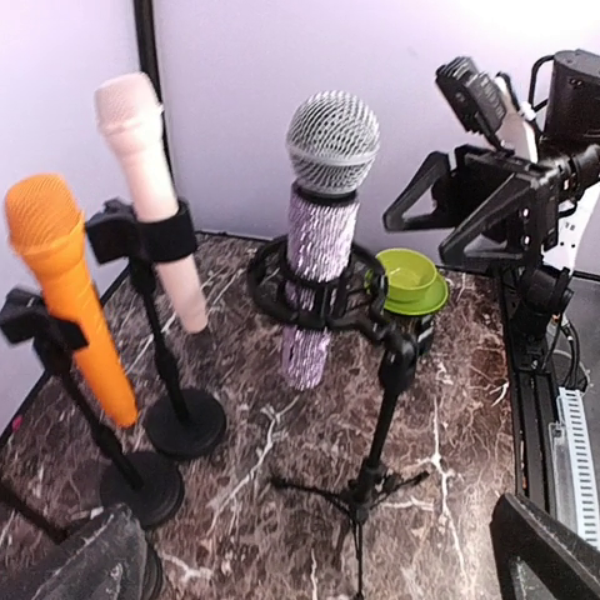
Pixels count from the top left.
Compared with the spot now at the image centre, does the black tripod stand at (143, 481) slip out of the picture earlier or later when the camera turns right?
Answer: Earlier.
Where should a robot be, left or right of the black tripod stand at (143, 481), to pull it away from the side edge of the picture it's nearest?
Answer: Right.
